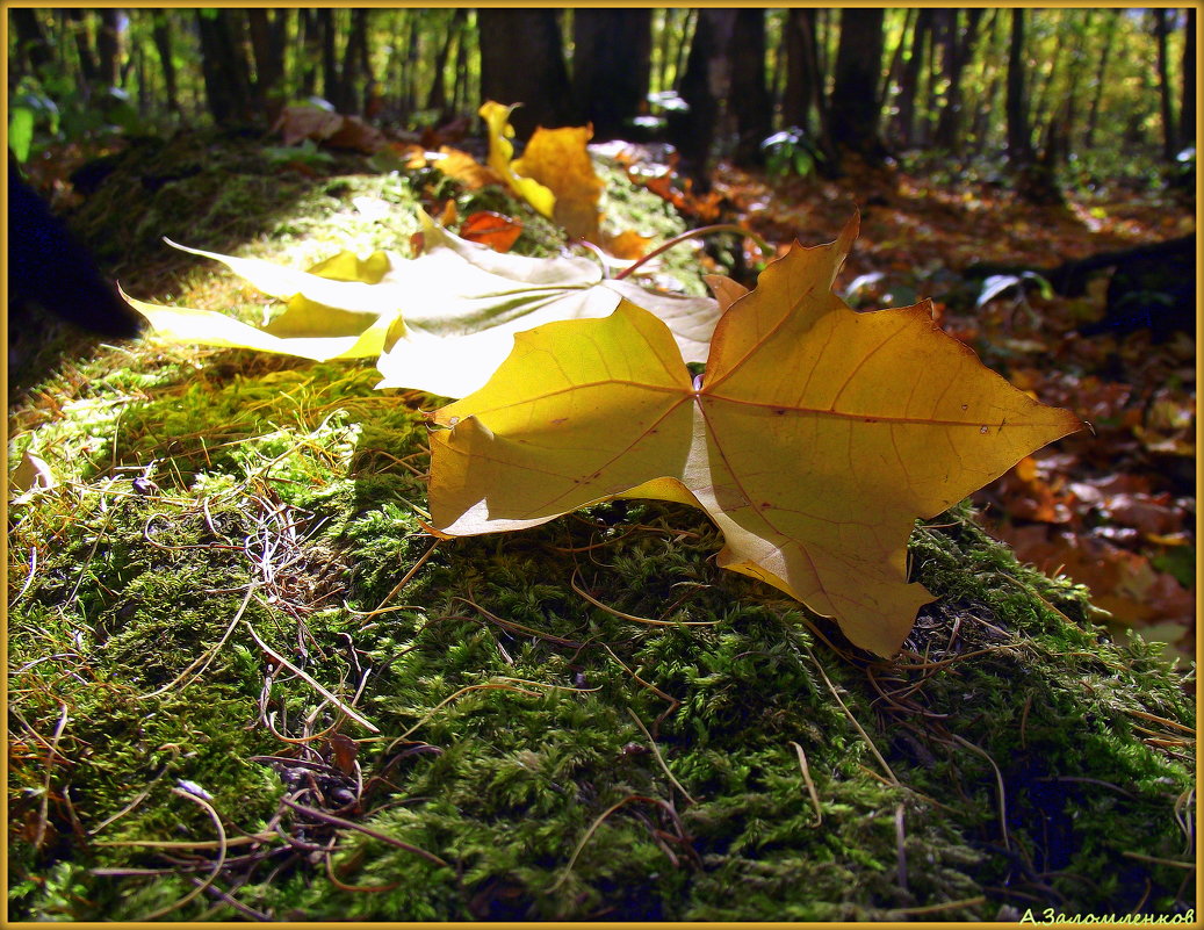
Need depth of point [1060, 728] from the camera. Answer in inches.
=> That's 6.6 inches.
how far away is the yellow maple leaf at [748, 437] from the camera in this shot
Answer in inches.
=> Somewhere near 7.3 inches.
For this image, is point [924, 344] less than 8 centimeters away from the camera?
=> no
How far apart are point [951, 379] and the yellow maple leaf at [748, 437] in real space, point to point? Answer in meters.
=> Straight line: 0.041 meters.
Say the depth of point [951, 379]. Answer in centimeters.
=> It's 17.5 centimeters away.
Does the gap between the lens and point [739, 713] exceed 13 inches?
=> no
